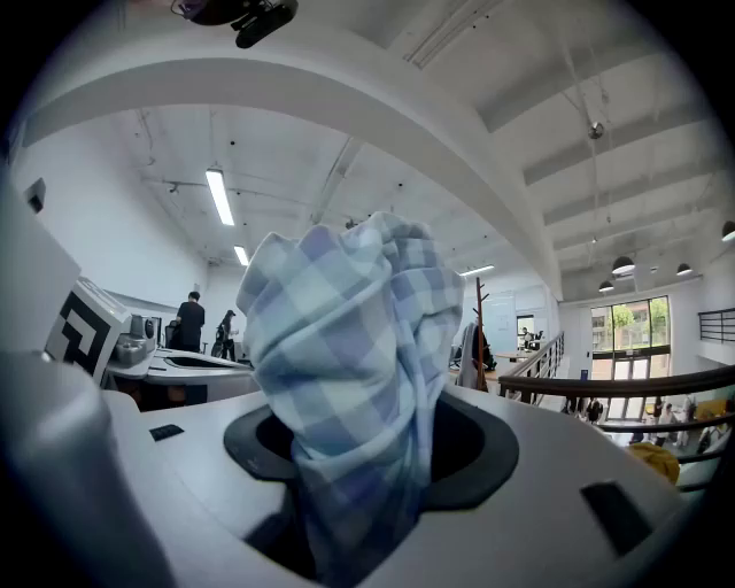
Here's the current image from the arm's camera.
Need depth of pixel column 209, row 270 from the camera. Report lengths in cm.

Around 423.1 centimeters

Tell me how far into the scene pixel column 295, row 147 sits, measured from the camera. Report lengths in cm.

Around 166.0 centimeters

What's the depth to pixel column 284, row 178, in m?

Around 2.139 meters

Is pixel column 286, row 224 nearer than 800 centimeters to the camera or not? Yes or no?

Yes

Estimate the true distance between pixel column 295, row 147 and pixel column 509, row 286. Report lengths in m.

Around 6.138 meters

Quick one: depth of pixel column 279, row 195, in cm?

Around 247.8 centimeters

